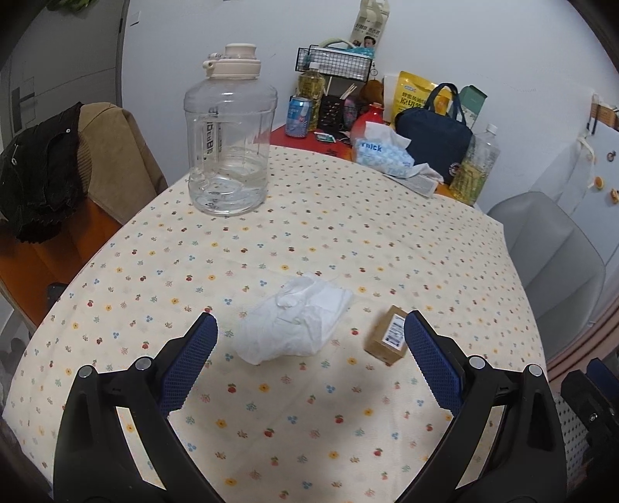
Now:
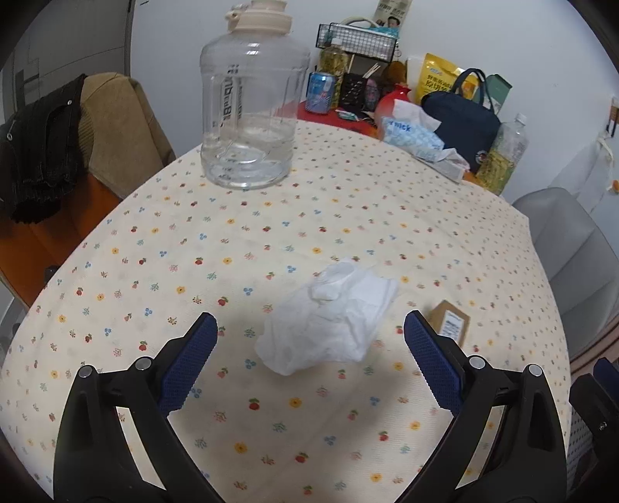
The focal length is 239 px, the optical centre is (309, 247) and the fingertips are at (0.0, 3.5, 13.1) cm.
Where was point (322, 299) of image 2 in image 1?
[285, 306]
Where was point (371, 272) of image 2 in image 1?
[330, 284]
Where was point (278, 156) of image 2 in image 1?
[256, 184]
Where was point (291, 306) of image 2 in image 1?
[261, 312]
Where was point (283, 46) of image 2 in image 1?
[253, 91]
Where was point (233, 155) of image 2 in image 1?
[216, 186]
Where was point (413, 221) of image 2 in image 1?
[376, 237]
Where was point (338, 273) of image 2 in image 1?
[298, 285]
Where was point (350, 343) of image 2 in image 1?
[307, 340]
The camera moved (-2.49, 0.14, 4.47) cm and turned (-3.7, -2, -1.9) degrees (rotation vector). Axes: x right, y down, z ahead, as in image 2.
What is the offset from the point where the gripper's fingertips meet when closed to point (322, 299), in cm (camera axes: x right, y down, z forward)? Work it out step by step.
In image 1: (285, 306)
Lens distortion: small
With the camera's turn undone = (285, 306) rotated by (3.7, 2, 1.9) degrees = (292, 289)
Parallax in x = 292 − 322 = -30 px
Pixels from centre = 292 − 309 = -17 px
Depth = (focal length × move right − pixels from centre × move ahead) / parallax = (239 × (-2.49) − (-17) × 4.47) / (-30) = (-595.11 − (-75.99)) / (-30) = -519.12 / (-30) = 17.3 cm
Right of the camera = (x − centre x) × depth / focal length = (322 − 309) × 17.3 / 239 = 0.9 cm
Down from the camera = (y − centre y) × depth / focal length = (299 − 247) × 17.3 / 239 = 3.8 cm
Offset = (right, down, depth) − fingertips = (0.9, 3.8, 17.3) − (0.0, 3.5, 13.1) = (0.9, 0.3, 4.2) cm
If I closed now, would that point be between the fingertips? no
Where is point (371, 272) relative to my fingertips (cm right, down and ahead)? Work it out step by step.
In image 1: (330, 284)
Lens distortion: small
With the camera's turn undone = (330, 284) rotated by (3.7, 2, 1.9) degrees = (337, 269)
Parallax in x = 337 − 371 = -34 px
Pixels from centre = 337 − 309 = 28 px
Depth = (focal length × move right − pixels from centre × move ahead) / parallax = (239 × (-2.49) − 28 × 4.47) / (-34) = (-595.11 − 125.16) / (-34) = -720.27 / (-34) = 21.2 cm
Right of the camera ≈ 5.7 cm
Down from the camera ≈ 2.3 cm
Offset = (right, down, depth) − fingertips = (5.7, 2.3, 21.2) − (0.0, 3.5, 13.1) = (5.7, -1.2, 8.1) cm
If I closed now, would that point be between the fingertips? no
